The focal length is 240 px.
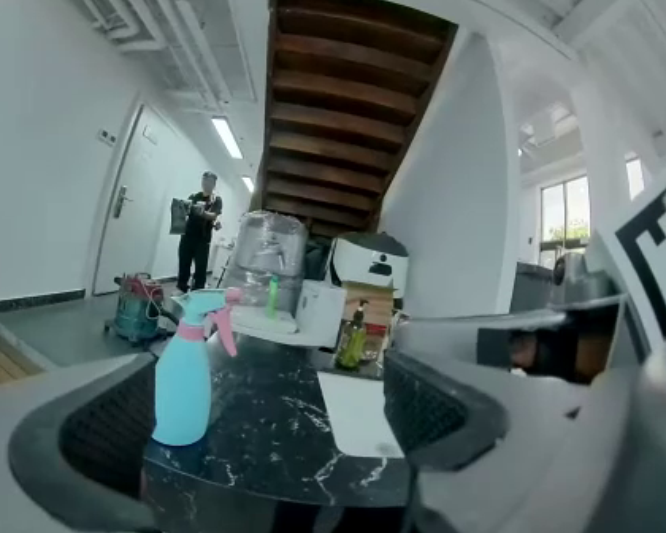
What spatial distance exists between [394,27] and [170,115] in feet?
8.185

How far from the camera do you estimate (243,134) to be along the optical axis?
3.084 m

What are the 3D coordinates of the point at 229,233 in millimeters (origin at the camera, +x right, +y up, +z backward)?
(-1943, 600, -4189)

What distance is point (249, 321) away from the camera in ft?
3.976

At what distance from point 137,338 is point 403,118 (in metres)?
2.548

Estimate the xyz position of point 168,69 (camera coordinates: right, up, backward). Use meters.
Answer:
(-1.595, 2.054, -1.589)

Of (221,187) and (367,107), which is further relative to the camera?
(221,187)

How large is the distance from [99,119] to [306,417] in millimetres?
2383

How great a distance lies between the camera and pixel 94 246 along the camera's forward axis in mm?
1447

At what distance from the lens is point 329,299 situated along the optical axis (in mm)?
1316

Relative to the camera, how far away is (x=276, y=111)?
1.687 meters

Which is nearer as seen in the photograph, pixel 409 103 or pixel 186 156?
pixel 409 103

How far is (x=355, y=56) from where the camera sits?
132.7cm

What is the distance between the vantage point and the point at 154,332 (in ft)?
4.407

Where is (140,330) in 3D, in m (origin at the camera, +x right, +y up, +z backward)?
(-1.222, -0.464, -1.231)

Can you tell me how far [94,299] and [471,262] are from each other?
9.486 ft

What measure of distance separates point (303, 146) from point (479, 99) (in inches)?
55.06

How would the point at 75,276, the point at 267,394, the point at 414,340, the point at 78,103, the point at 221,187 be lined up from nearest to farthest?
1. the point at 414,340
2. the point at 267,394
3. the point at 78,103
4. the point at 75,276
5. the point at 221,187

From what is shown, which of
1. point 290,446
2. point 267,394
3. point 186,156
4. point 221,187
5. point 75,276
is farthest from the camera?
point 221,187

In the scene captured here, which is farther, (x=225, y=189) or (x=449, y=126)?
(x=225, y=189)

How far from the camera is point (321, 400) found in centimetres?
44.1

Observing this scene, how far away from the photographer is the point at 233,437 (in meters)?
0.269

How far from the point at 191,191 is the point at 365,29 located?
3.080 metres
